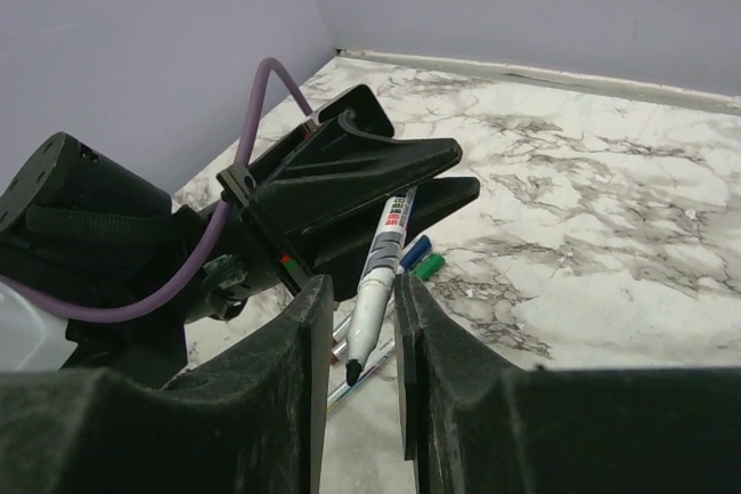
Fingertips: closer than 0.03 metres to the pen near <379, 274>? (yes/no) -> yes
